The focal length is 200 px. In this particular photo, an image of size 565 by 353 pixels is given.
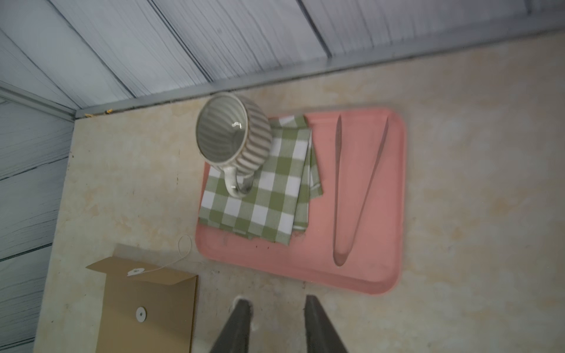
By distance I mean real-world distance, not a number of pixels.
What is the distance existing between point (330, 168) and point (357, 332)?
0.197m

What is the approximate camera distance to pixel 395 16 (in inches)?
9.77

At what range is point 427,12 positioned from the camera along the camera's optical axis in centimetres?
23.8

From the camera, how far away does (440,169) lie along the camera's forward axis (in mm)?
239

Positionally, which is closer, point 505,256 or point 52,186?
point 505,256

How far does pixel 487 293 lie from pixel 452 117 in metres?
0.189

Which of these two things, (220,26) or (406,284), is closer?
(406,284)

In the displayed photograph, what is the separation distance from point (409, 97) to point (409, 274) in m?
0.210

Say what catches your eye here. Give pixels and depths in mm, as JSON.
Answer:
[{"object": "pink tray", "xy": [305, 268], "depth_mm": 276}]

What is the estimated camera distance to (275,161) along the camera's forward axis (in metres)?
0.295

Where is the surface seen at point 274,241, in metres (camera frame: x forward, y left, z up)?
(0.291, 0.006, -0.075)

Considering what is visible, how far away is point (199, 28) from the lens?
1.000ft

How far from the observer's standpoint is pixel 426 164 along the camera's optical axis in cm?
24.5

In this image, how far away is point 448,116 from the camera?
0.245 meters

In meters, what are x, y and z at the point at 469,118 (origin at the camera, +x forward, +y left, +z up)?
(0.238, -0.229, 0.078)

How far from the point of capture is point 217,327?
314 mm

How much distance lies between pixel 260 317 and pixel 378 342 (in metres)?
0.156

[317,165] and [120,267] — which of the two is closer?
[317,165]
